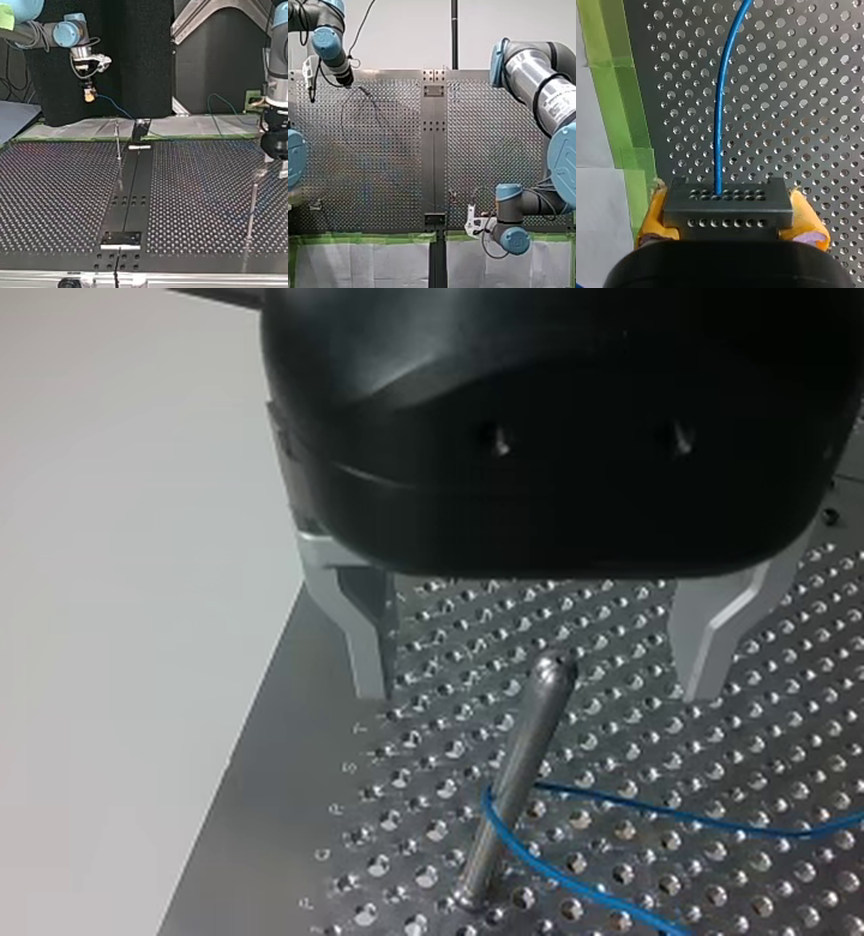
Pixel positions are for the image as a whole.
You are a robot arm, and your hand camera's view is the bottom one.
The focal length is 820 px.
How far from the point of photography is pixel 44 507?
43.3 centimetres

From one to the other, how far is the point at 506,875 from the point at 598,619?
150 mm

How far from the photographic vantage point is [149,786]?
34.4 cm

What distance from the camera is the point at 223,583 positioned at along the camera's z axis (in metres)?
0.41

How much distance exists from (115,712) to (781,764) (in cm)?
30.5

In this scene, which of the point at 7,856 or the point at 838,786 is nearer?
the point at 7,856

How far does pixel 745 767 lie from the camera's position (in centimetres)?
37.6

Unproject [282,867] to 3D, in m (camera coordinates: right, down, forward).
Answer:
(-0.059, 0.101, 0.327)

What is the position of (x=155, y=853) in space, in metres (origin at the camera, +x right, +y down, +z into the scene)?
(-0.108, 0.095, 0.327)

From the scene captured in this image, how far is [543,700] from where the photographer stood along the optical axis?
0.21 meters

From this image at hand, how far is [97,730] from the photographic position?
1.174ft

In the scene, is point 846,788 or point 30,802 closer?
point 30,802

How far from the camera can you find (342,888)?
1.062ft

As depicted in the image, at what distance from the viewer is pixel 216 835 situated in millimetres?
332

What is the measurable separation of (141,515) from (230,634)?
9.1 centimetres

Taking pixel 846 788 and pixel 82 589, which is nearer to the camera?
pixel 846 788

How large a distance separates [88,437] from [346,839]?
0.28 meters
